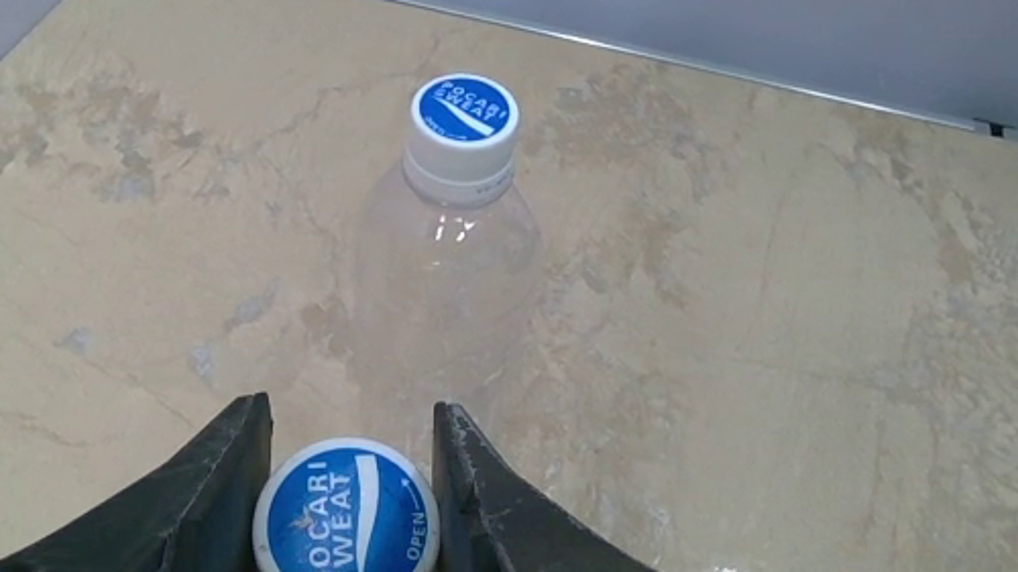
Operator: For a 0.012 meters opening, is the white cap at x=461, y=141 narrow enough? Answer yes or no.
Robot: No
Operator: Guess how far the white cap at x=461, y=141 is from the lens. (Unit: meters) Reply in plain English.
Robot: The camera is 0.207 meters from the white cap at x=461, y=141.
